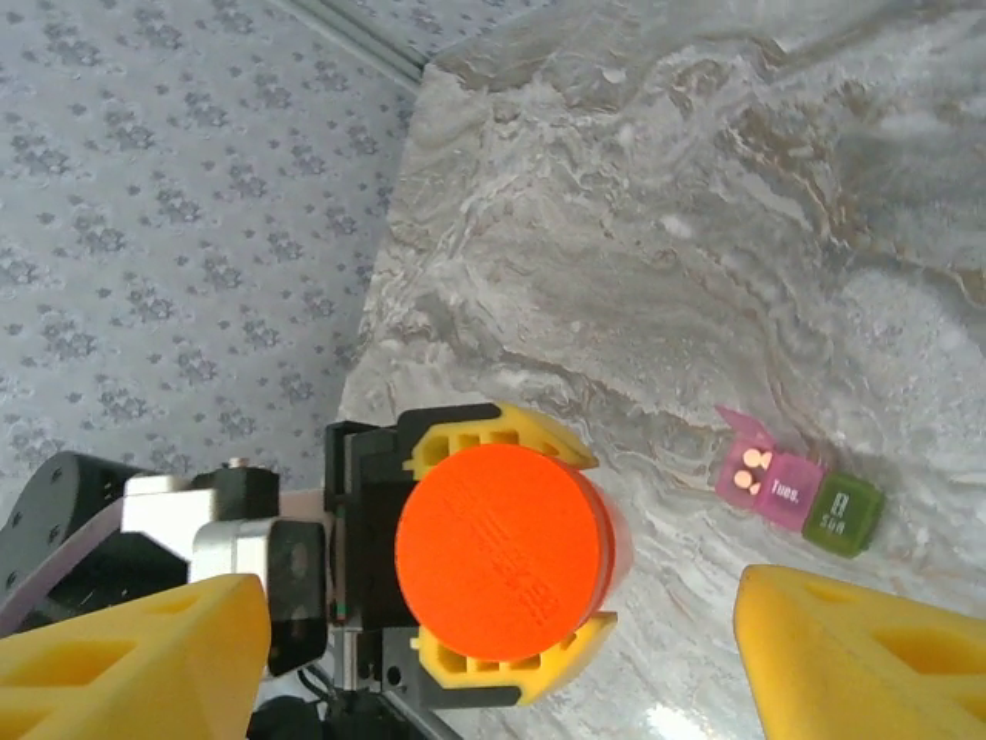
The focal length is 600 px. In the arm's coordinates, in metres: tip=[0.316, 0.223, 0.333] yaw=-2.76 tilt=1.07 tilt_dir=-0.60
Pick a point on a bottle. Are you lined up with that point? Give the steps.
Bottle: at (501, 540)
Spot straight below the gripper: (948, 593)
Offset right in the image: about -0.030 m
Offset up in the image: about 0.013 m
Image right, in the arm's axes = (cos(yaw), sin(yaw)) = (cos(-2.76), sin(-2.76)) = (-0.928, -0.372)
Image up, in the arm's axes = (-sin(yaw), cos(yaw)) = (0.372, -0.928)
Move = offset right * image right + offset up * image up = -0.030 * (-0.928, -0.372) + 0.013 * (0.372, -0.928) = (0.033, -0.001) m
New position = tip + move = (0.316, 0.223) + (0.033, -0.001) = (0.349, 0.222) m
Distance to move = sqrt(0.033^2 + (-0.001)^2) = 0.033 m
Lined up (within 0.02 m)? 0.033 >= 0.02, so no
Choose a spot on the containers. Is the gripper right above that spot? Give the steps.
Containers: at (801, 498)
Spot straight below the gripper: (948, 593)
Offset right in the image: about -0.051 m
Offset up in the image: about 0.052 m
Image right, in the arm's axes = (cos(yaw), sin(yaw)) = (cos(-2.76), sin(-2.76)) = (-0.928, -0.372)
Image up, in the arm's axes = (-sin(yaw), cos(yaw)) = (0.372, -0.928)
Move = offset right * image right + offset up * image up = -0.051 * (-0.928, -0.372) + 0.052 * (0.372, -0.928) = (0.067, -0.029) m
New position = tip + move = (0.316, 0.223) + (0.067, -0.029) = (0.383, 0.194) m
Distance to move = sqrt(0.067^2 + (-0.029)^2) = 0.073 m
Lined up (within 0.02 m)? 0.073 >= 0.02, so no
